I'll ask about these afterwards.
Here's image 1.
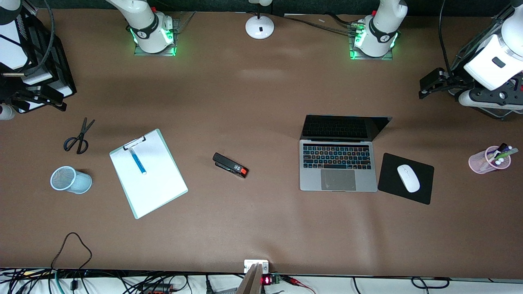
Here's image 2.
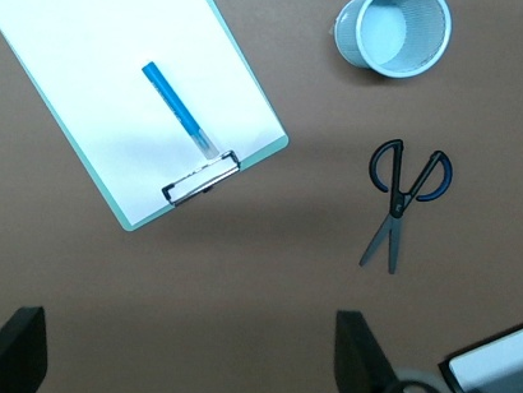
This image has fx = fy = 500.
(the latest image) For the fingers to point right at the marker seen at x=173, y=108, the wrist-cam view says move up.
